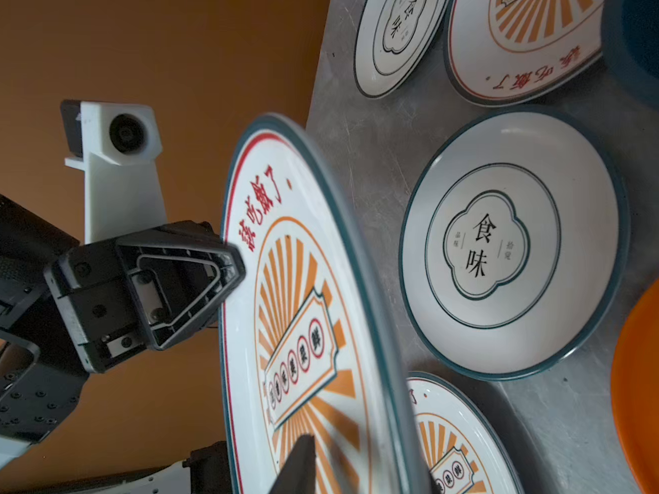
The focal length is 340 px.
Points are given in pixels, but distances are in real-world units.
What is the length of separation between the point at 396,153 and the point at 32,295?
33.2 cm

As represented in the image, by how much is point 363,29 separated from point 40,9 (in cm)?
45.7

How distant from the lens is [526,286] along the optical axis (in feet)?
0.724

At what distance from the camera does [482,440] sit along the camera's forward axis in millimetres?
221

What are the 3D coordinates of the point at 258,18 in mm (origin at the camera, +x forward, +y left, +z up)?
(614, 121, 374)

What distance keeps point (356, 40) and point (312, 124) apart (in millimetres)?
178

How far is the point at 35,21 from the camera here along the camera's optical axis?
51.6 centimetres

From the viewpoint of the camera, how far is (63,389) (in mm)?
263

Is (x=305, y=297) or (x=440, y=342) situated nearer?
(x=305, y=297)

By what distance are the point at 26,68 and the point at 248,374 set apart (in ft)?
1.954

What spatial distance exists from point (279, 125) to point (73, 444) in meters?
0.814

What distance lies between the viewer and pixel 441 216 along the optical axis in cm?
29.9

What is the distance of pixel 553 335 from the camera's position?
0.198m

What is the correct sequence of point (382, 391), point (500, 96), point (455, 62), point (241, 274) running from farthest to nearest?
1. point (455, 62)
2. point (500, 96)
3. point (241, 274)
4. point (382, 391)

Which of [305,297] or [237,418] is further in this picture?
[237,418]

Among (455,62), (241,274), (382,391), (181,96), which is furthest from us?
(181,96)

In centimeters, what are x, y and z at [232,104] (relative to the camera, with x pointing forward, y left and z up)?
(62.3, 17.0, 23.7)

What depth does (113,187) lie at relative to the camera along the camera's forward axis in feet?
0.696

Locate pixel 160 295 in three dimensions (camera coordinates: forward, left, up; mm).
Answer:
(207, 99, -27)

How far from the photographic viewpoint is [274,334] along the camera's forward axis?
146 mm

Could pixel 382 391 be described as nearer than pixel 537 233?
Yes

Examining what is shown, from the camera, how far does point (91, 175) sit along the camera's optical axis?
204 mm

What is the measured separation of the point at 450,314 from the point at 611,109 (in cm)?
16.7
